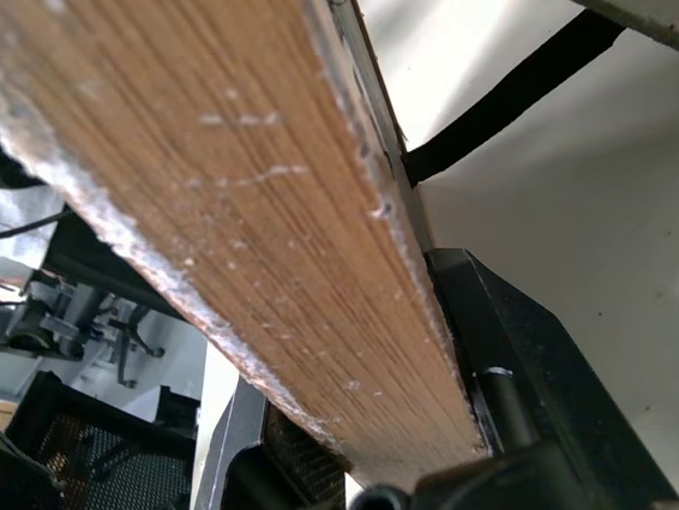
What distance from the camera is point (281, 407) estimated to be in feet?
0.207

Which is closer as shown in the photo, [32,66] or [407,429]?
[32,66]

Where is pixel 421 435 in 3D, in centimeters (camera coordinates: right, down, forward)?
(1.2, 2.6, 6.7)

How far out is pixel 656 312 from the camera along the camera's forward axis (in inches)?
3.96

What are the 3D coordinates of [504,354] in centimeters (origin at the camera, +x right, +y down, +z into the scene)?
(2.2, 1.3, 6.1)

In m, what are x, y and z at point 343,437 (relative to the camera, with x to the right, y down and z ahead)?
(0.001, 0.026, 0.067)

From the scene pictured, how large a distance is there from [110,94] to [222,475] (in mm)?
50

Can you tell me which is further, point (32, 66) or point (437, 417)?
point (437, 417)

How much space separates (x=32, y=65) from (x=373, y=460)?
6.6 centimetres

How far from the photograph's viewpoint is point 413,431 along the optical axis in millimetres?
66

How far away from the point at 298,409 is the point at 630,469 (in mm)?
44

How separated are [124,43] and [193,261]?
26 millimetres

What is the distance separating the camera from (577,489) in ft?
0.172

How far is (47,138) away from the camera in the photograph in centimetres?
4.8

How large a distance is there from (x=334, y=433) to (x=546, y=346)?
0.103 feet

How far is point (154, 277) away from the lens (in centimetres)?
6.1

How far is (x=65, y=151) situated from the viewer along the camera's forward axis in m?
0.049

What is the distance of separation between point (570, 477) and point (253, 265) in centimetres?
4.5

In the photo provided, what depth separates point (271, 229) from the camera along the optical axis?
2.20 inches

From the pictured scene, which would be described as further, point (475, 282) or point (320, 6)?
point (475, 282)

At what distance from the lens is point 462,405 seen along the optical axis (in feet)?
0.206
